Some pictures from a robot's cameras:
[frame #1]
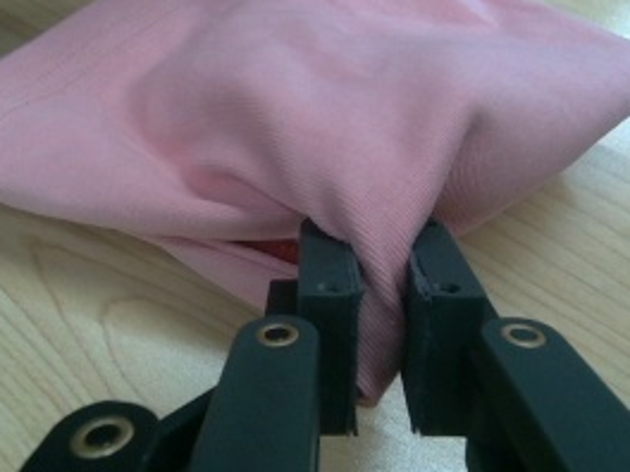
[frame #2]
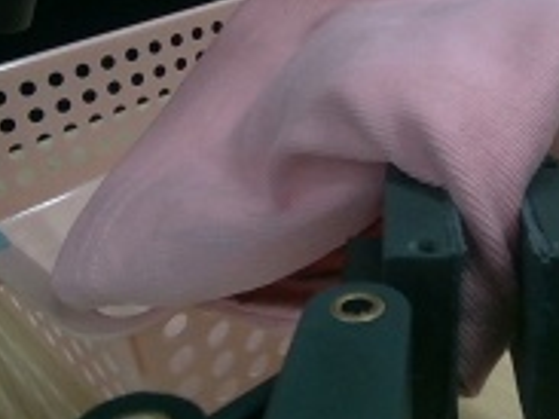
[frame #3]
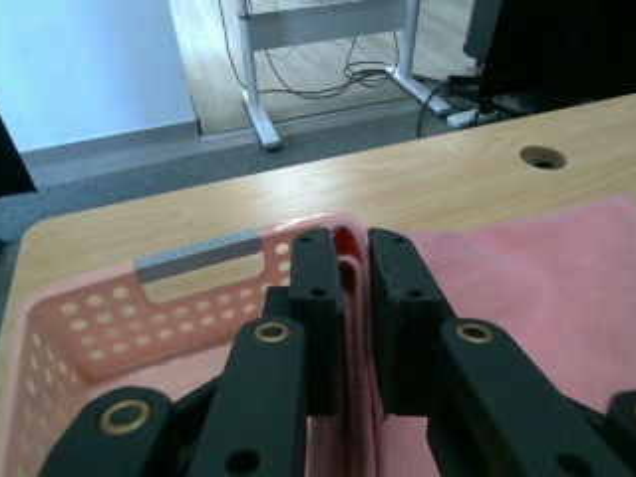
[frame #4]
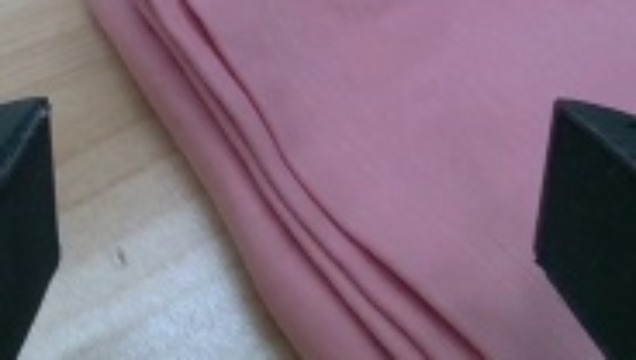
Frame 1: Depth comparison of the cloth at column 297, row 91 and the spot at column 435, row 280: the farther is the cloth at column 297, row 91.
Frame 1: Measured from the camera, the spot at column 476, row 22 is 160 mm away.
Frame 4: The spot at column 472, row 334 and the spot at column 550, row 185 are 29 mm apart.
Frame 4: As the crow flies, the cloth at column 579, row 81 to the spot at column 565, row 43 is 13 mm.
